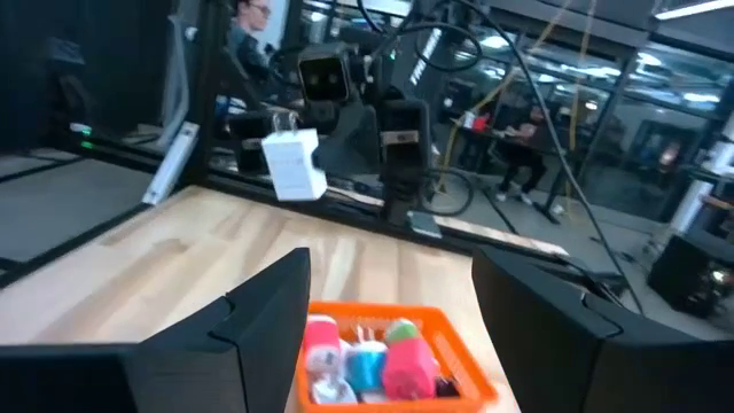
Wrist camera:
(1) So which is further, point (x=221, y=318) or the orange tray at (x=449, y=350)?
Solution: orange tray at (x=449, y=350)
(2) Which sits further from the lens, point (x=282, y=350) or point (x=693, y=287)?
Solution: point (x=693, y=287)
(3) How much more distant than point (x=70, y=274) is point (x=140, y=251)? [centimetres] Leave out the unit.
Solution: 6.4
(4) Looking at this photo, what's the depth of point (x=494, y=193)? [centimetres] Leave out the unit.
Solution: 407.6
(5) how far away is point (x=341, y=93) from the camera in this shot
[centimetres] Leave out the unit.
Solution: 34.6
